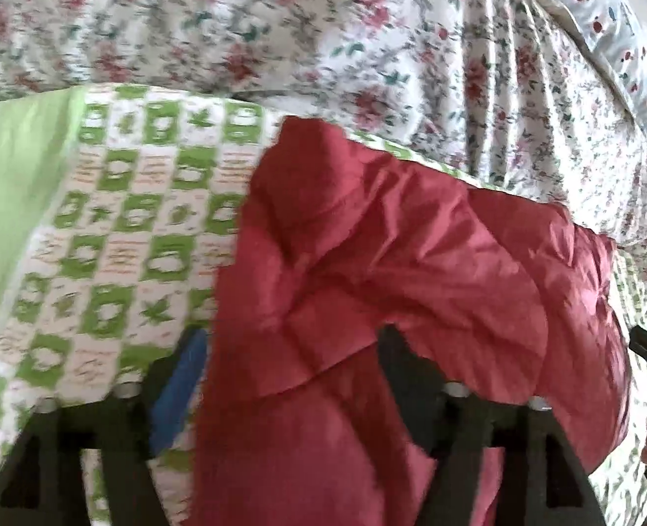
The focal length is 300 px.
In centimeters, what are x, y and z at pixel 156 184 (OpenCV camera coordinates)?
(-15.6, -7.4, 24.8)

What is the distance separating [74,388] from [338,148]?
232 mm

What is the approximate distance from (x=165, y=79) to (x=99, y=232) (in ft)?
0.548

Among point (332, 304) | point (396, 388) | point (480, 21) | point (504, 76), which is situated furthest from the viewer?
point (504, 76)

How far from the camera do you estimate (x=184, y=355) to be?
8.5cm

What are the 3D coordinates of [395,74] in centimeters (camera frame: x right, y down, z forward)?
(7.3, -17.7, 24.5)

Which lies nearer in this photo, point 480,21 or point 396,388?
point 396,388

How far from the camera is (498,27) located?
0.205m

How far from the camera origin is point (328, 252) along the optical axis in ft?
0.548

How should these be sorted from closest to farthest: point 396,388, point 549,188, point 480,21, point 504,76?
point 396,388 < point 480,21 < point 504,76 < point 549,188

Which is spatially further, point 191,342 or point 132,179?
point 132,179

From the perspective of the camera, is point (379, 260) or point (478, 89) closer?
point (379, 260)

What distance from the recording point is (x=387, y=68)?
240 mm

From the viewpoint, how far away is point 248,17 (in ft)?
0.638

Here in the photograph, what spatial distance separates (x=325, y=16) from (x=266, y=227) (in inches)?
7.56

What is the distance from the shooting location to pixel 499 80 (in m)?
0.254

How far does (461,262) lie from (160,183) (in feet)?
0.848

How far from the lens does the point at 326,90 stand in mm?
256

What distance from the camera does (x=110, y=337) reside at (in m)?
0.174

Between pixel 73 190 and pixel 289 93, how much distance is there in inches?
9.35

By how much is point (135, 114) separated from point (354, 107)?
0.221 metres

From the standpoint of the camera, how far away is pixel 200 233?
24.3 centimetres

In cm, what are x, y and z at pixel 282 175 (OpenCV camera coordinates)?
(-2.4, -5.1, 17.3)
